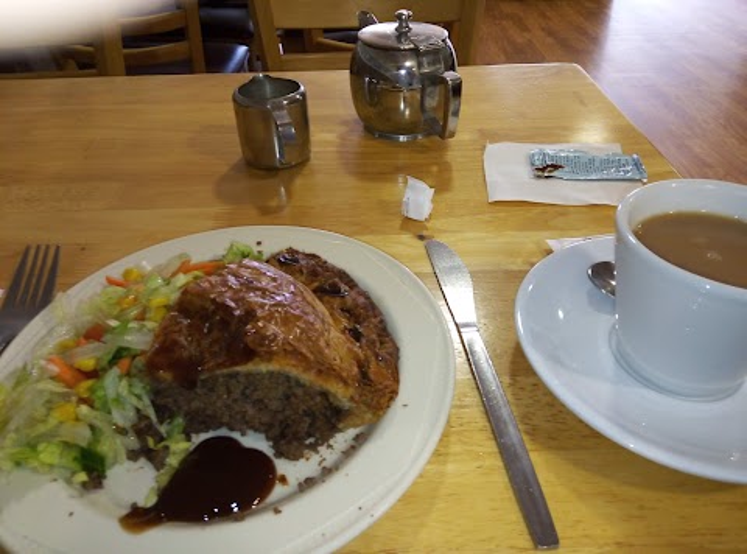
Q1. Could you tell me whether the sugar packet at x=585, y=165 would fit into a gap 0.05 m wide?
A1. yes

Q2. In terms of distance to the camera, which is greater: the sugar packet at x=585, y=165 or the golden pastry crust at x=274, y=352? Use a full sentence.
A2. Given the sugar packet at x=585, y=165 and the golden pastry crust at x=274, y=352, the farther one from the lens is the sugar packet.

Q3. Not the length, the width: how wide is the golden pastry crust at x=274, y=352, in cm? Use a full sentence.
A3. To fit around the golden pastry crust at x=274, y=352, the fingers should spread 12.3 cm.

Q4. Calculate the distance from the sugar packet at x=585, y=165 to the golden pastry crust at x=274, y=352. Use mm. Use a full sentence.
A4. A straight line from the sugar packet at x=585, y=165 to the golden pastry crust at x=274, y=352 would be 354 mm long.

